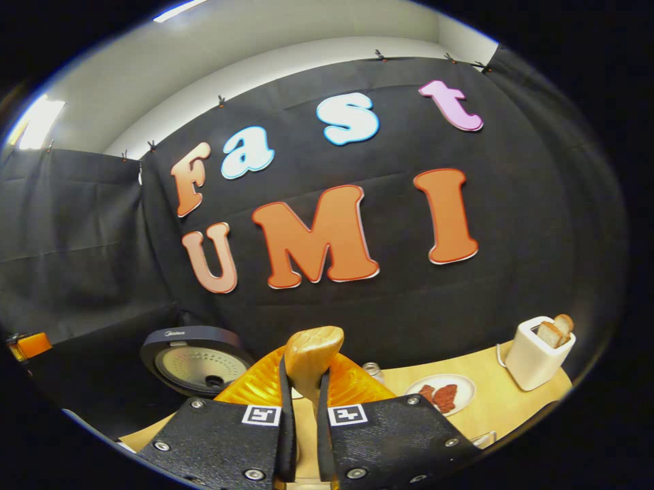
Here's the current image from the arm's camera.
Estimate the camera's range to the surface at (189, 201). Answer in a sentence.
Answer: The distance from the camera to the surface at (189, 201) comes out to 0.761 metres.
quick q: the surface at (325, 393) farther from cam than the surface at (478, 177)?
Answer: No
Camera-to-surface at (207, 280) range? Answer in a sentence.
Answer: Measured from the camera, the surface at (207, 280) is 0.784 metres away.
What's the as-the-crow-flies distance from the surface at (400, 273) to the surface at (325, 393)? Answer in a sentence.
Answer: Measured in 3D, the distance from the surface at (400, 273) to the surface at (325, 393) is 0.554 metres.
